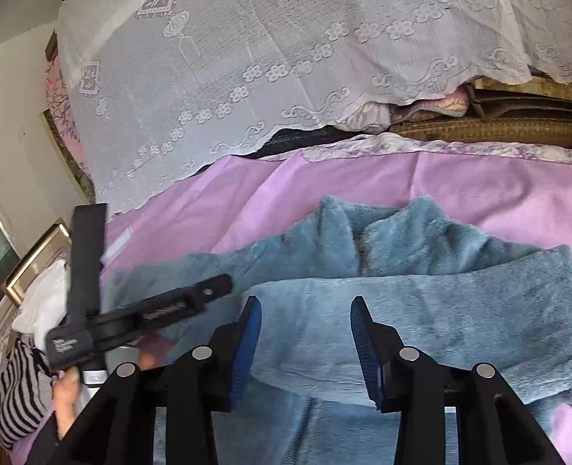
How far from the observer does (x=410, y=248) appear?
0.783 ft

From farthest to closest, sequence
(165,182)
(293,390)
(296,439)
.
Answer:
(165,182)
(293,390)
(296,439)

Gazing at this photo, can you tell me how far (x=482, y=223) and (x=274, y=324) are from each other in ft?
0.777

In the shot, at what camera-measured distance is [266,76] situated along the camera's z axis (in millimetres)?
524

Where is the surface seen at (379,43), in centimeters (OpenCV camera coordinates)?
(16.1, -34.6, 36.7)

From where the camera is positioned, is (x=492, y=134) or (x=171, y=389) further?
(x=492, y=134)

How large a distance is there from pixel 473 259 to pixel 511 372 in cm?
11.6

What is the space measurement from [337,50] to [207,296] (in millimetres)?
491

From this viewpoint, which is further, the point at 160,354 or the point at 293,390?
the point at 160,354

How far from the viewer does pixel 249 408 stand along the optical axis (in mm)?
175

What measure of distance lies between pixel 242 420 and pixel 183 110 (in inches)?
28.25

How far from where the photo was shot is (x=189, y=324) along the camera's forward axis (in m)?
0.267

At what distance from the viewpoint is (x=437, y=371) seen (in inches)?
2.40

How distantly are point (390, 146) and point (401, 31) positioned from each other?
0.730ft

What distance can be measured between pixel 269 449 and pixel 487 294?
0.200 metres

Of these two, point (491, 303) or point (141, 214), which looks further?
point (141, 214)

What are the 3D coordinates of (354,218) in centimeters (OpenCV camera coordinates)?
(8.0, -1.6, 30.0)

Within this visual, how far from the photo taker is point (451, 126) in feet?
1.289

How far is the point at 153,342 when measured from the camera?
28.5cm

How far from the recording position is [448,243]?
215 mm

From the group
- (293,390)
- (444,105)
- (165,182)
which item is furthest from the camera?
(165,182)

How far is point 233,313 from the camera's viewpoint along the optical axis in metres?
0.263

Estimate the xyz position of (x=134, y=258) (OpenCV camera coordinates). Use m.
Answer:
(-0.320, 0.053, 0.489)
